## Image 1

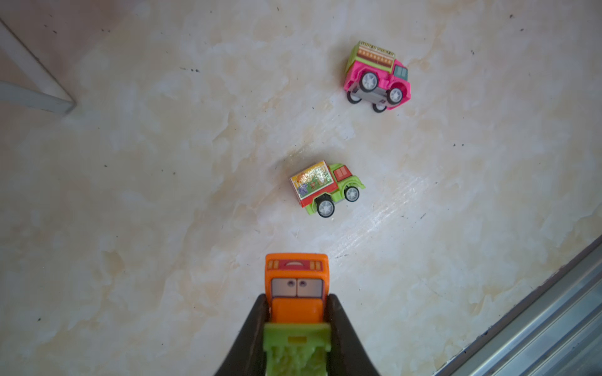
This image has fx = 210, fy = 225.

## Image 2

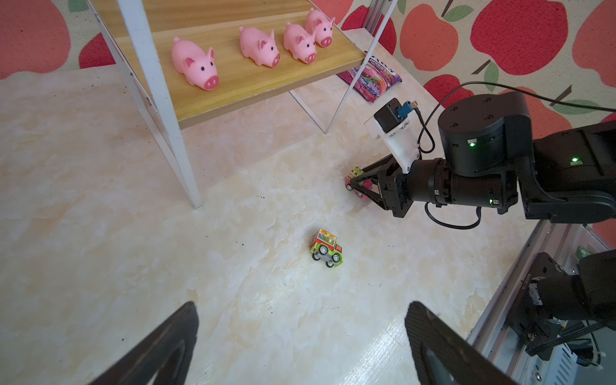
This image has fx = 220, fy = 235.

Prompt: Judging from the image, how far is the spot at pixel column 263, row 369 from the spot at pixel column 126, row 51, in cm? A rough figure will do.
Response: 36 centimetres

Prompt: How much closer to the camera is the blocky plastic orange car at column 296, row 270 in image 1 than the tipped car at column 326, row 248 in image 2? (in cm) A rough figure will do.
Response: 22 centimetres

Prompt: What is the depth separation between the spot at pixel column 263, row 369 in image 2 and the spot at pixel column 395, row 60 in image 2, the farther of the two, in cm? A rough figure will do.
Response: 42 centimetres

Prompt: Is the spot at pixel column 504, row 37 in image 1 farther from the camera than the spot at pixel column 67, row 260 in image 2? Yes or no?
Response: No

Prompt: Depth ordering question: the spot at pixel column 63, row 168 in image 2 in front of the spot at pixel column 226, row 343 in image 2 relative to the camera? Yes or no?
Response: No

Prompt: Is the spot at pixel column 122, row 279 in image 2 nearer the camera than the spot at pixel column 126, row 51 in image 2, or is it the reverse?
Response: The spot at pixel column 126, row 51 in image 2

